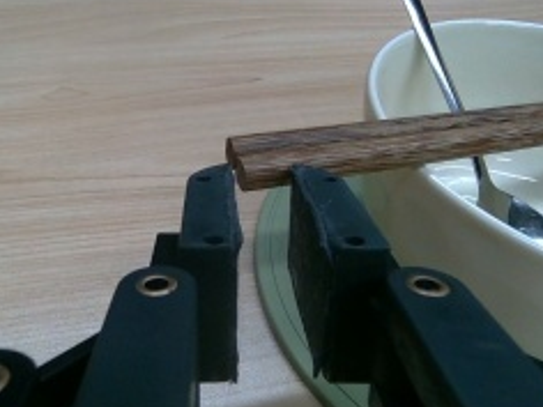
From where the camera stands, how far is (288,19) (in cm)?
32.5

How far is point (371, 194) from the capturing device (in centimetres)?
14.5

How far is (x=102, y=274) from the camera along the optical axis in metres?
0.169

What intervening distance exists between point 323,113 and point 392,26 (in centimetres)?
12.0

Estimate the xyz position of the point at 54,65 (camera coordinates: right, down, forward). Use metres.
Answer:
(-0.116, -0.074, 0.252)

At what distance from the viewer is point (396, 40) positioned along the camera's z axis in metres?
0.167

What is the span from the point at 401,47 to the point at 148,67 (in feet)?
0.479

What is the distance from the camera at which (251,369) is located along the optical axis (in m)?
0.155

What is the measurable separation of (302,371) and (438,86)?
112 millimetres

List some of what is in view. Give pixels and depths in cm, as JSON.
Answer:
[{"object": "chopsticks", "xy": [463, 129], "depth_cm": 11.4}]

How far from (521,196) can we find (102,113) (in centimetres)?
18.3

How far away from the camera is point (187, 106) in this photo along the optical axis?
0.243 m

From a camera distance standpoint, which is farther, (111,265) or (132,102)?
(132,102)

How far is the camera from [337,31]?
1.054 ft

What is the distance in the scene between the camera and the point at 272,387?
6.00 inches

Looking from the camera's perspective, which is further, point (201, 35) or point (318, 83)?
point (201, 35)

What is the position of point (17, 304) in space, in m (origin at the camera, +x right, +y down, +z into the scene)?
(-0.083, 0.033, 0.156)

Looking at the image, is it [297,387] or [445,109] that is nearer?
[297,387]
